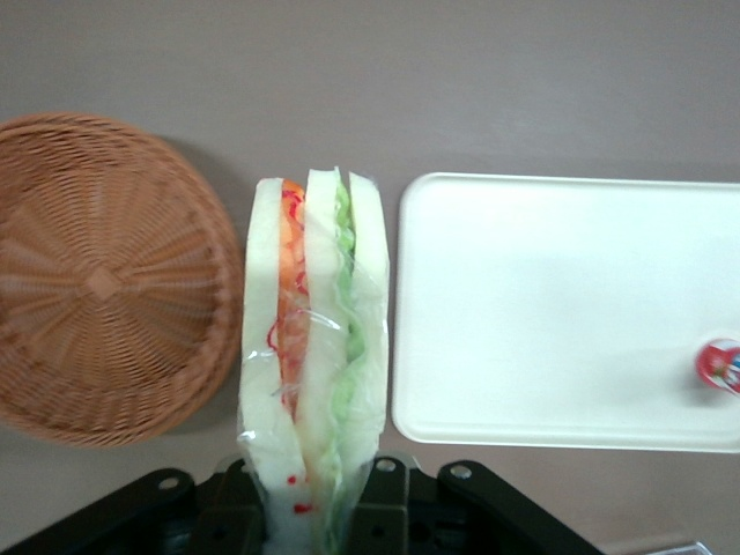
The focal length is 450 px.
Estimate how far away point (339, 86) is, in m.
0.410
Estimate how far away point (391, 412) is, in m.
0.456
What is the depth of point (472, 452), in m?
0.465
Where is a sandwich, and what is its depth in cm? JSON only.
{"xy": [315, 332], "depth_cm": 11.8}
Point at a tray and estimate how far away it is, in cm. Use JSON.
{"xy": [561, 301], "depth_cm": 43.7}
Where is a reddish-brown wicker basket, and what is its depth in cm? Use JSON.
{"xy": [121, 272], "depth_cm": 42.4}
